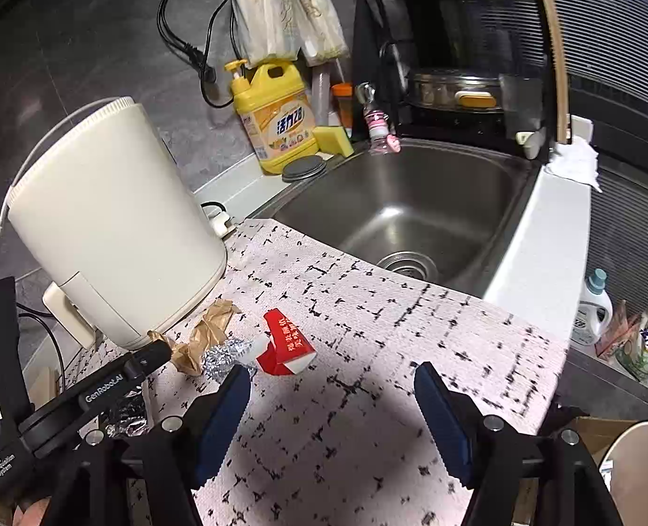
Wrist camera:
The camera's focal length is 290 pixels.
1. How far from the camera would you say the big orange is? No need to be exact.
not found
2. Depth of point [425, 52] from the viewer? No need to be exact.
54 centimetres
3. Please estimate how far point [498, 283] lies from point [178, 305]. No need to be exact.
34 centimetres
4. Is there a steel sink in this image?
yes
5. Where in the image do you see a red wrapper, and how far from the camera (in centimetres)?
[286, 343], 24 centimetres
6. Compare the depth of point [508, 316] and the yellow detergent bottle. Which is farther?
the yellow detergent bottle
